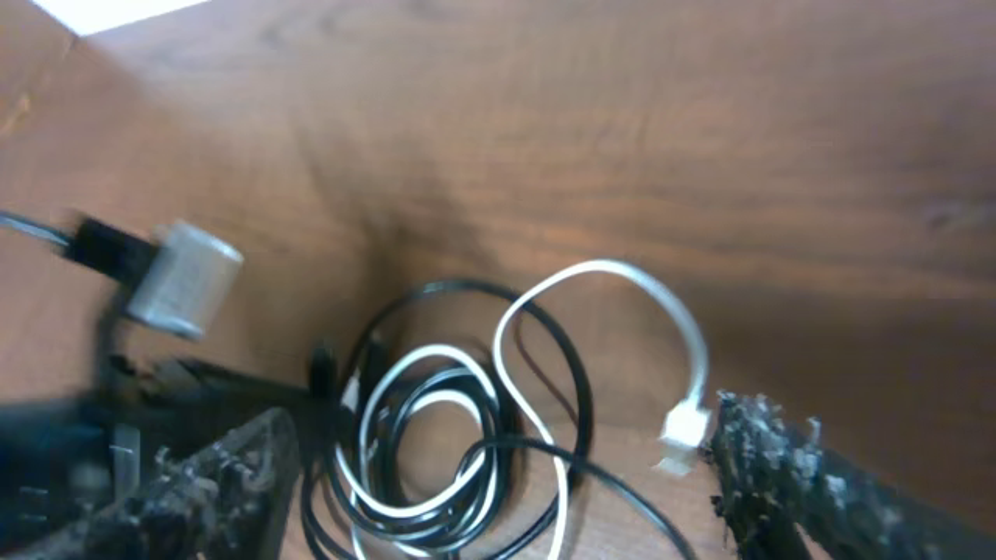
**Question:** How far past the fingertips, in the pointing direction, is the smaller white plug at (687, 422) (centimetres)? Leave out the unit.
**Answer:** 10.0

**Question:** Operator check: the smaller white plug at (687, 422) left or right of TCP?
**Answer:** right

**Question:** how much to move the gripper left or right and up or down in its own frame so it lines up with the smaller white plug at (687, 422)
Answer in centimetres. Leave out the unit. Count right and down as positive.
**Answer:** [8.3, 7.5]

